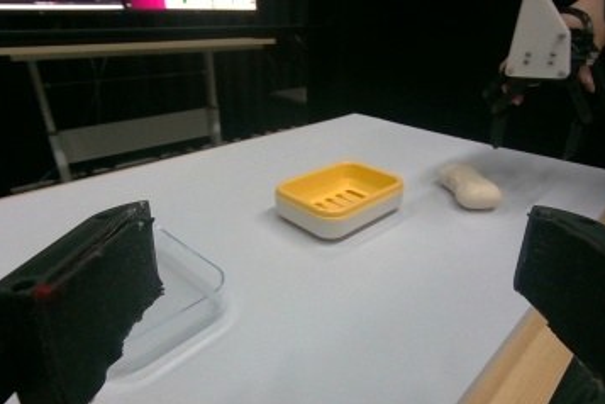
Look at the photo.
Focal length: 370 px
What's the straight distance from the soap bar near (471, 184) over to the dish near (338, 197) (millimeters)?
153 mm
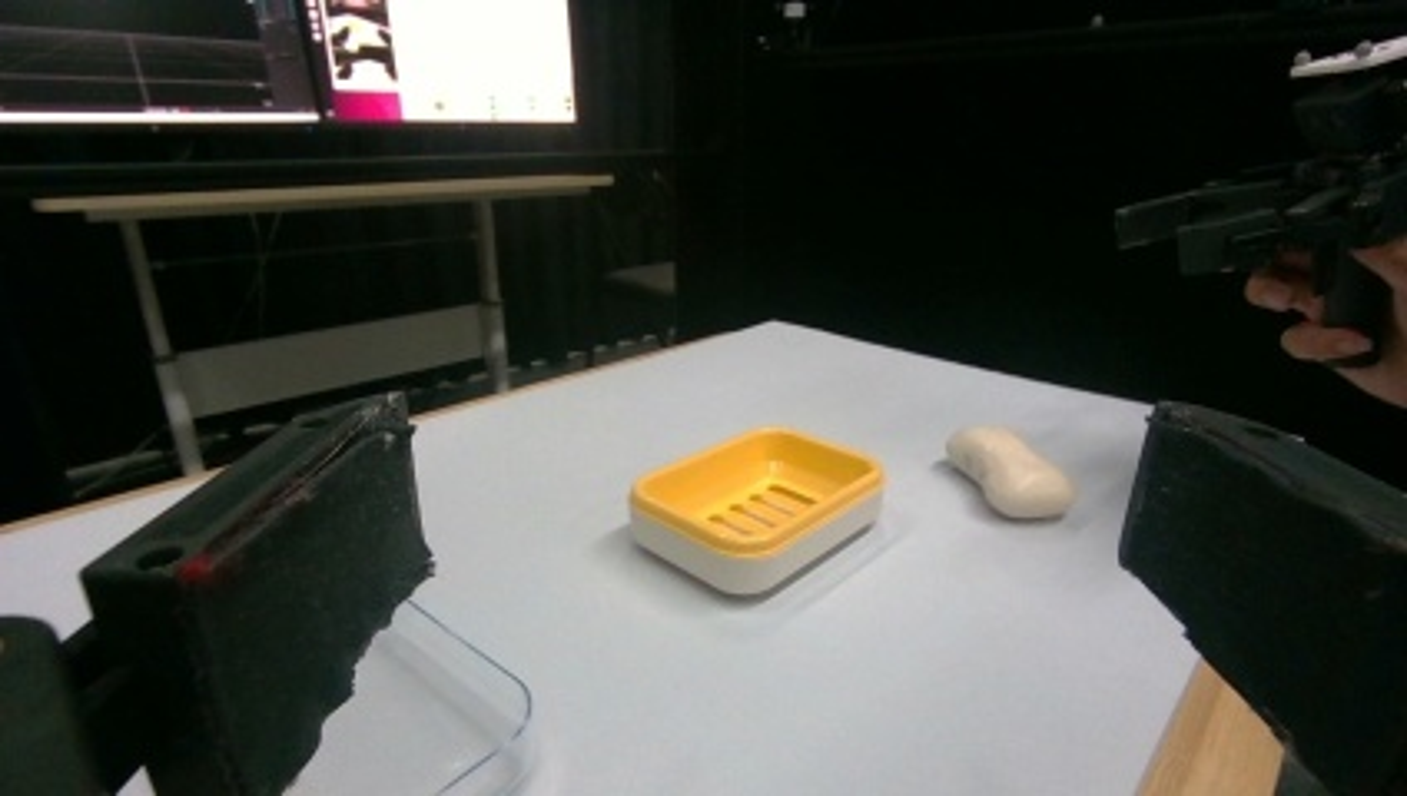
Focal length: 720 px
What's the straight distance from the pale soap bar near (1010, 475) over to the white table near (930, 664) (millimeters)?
154 mm
